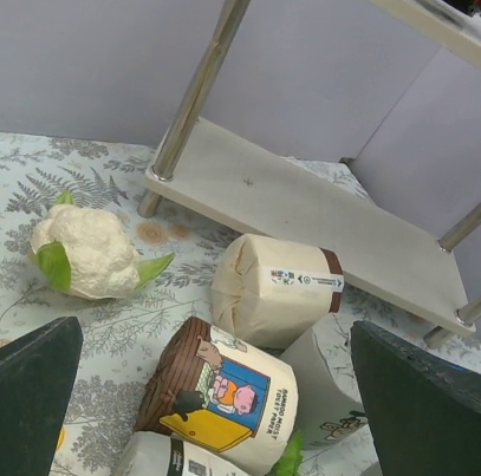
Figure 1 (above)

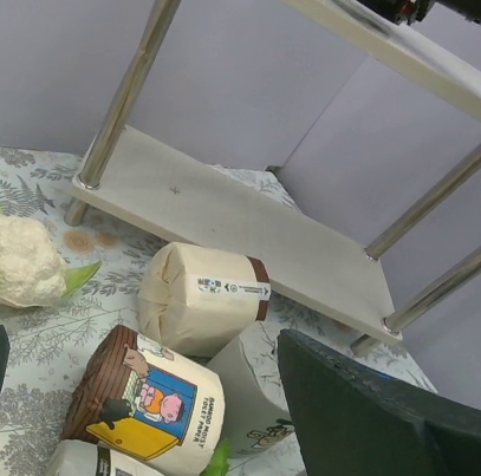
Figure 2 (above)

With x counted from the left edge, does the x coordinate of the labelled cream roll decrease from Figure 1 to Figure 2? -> Yes.
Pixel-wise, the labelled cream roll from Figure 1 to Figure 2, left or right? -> Left.
